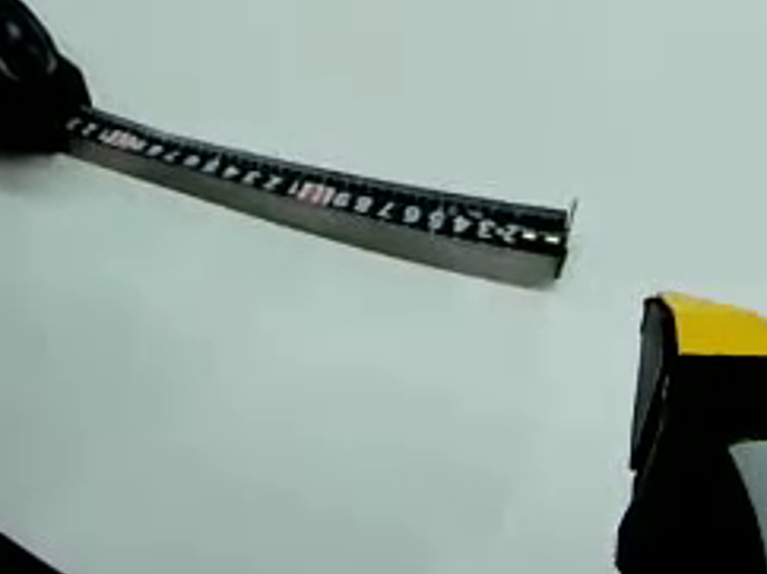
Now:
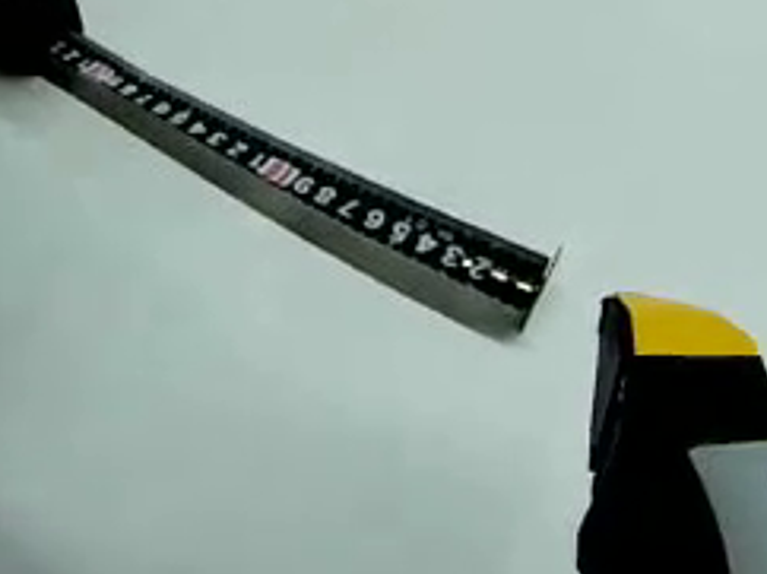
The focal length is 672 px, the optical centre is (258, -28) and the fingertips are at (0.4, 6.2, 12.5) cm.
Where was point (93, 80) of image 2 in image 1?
[117, 148]
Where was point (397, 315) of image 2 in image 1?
[436, 287]
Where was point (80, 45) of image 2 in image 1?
[96, 118]
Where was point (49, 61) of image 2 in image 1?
[66, 138]
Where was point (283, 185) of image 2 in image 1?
[323, 204]
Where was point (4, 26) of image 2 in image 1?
[21, 111]
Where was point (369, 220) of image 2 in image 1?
[407, 216]
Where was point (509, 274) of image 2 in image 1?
[537, 232]
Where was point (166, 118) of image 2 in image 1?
[197, 169]
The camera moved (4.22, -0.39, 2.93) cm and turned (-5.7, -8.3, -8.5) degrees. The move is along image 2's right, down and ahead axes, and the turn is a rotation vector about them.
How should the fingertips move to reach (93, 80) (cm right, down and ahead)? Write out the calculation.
In image 1: (117, 148)
Lens distortion: small
Corrected for the turn = (117, 148) rotated by (5.7, 8.3, 8.5) degrees = (199, 61)
Shift in x = 199 - 93 = 106 px
Pixels from centre = 199 - 258 = -59 px
Depth = (focal length × move right - pixels from centre × move ahead) / shift = (672 × 4.22 - (-59) × 2.93) / 106 = (2835.84 - (-172.87)) / 106 = 3008.71 / 106 = 28.4 cm
Right of the camera ≈ -7.2 cm
Down from the camera ≈ 4.7 cm
Offset = (right, down, depth) - fingertips = (-7.2, 4.7, 28.4) - (0.4, 6.2, 12.5) = (-7.6, -1.5, 15.9) cm
Between the fingers? no
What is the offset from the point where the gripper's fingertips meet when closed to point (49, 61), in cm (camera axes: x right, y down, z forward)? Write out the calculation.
In image 1: (66, 138)
Lens distortion: small
Corrected for the turn = (66, 138) rotated by (5.7, 8.3, 8.5) degrees = (154, 43)
Shift in x = 154 - 49 = 105 px
Pixels from centre = 154 - 258 = -104 px
Depth = (focal length × move right - pixels from centre × move ahead) / shift = (672 × 4.22 - (-104) × 2.93) / 105 = (2835.84 - (-304.72)) / 105 = 3140.56 / 105 = 29.9 cm
Right of the camera ≈ -9.7 cm
Down from the camera ≈ 4.1 cm
Offset = (right, down, depth) - fingertips = (-9.7, 4.1, 29.9) - (0.4, 6.2, 12.5) = (-10.1, -2.1, 17.4) cm
Between the fingers? no
